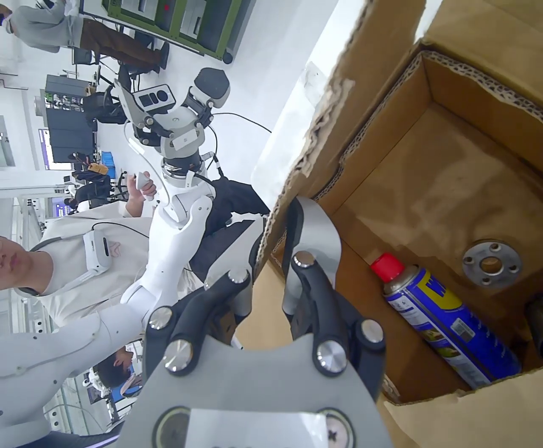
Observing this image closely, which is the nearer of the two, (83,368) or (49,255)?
(83,368)

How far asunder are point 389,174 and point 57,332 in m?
0.61

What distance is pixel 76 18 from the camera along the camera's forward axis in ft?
5.28

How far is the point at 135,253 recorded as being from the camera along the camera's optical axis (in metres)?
0.78

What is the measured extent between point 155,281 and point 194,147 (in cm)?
33.2

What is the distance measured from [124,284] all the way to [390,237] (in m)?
0.83

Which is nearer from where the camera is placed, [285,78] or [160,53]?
[285,78]

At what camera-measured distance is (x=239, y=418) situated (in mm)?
57

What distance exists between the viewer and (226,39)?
1.25 m

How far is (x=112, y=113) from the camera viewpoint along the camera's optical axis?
222.7cm

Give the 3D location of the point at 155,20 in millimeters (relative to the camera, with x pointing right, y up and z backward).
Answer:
(-670, 1251, -1203)

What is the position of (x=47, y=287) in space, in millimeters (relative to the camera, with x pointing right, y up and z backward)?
(-673, -226, -599)

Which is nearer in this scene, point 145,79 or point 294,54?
point 294,54

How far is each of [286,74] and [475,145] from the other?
1164 mm

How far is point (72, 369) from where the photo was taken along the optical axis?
0.988 feet

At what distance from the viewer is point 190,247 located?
0.46 metres

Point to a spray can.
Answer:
(445, 314)

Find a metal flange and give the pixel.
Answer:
[491, 263]

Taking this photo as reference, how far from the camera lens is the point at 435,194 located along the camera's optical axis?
27.2 cm
